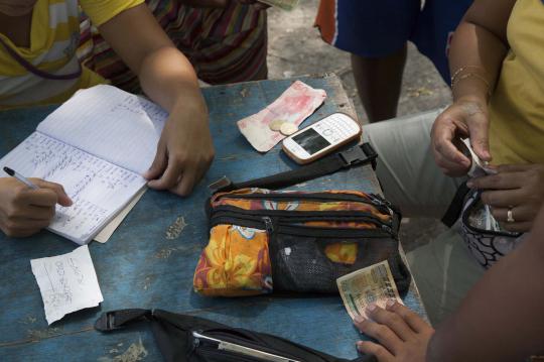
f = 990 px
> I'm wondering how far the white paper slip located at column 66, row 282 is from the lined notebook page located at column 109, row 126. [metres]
0.27 metres
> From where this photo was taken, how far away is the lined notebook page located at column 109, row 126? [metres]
1.42 metres
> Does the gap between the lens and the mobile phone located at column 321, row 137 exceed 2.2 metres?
no
